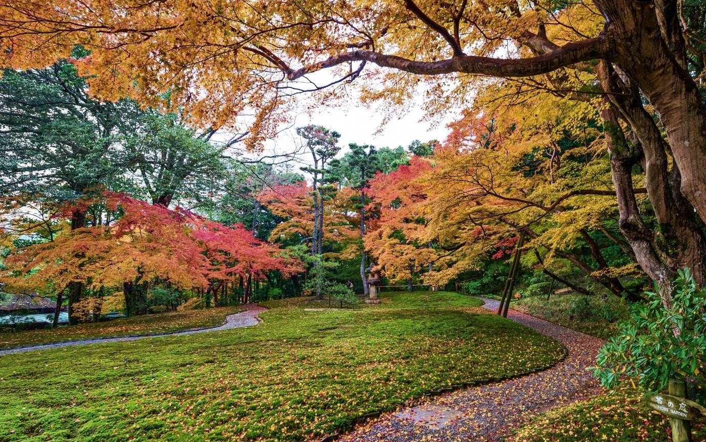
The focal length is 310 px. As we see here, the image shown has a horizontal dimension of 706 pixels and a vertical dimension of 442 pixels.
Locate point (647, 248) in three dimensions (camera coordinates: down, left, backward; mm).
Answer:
(399, -4193, -3677)

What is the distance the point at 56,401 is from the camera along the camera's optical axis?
491 cm

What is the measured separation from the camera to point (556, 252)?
7.70 metres

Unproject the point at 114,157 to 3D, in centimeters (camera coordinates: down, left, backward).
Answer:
(-168, 664, -1044)

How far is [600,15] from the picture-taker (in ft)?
13.9

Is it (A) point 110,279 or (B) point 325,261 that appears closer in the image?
(A) point 110,279

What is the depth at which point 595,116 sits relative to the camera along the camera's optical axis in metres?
5.45

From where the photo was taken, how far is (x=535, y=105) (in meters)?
4.61

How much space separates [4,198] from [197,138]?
16.3 ft

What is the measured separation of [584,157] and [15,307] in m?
33.6

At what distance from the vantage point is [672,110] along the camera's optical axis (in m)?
2.10

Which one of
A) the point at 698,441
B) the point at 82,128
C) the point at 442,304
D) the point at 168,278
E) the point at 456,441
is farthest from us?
the point at 442,304

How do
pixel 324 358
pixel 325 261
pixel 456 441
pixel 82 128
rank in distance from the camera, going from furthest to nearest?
pixel 325 261 → pixel 82 128 → pixel 324 358 → pixel 456 441

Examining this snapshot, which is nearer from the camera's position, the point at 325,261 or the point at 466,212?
the point at 466,212

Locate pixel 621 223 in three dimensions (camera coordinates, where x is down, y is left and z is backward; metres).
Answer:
(0.05, -4.00, -3.94)

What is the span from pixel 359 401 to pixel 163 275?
31.5 feet

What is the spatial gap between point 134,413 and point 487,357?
6.35 m

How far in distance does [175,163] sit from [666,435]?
43.8ft

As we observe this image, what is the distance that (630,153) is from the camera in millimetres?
4036

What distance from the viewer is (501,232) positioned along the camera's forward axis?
7.99 meters

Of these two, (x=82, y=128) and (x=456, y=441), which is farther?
(x=82, y=128)

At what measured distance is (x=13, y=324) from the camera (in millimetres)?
15673

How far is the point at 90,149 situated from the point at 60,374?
669 cm
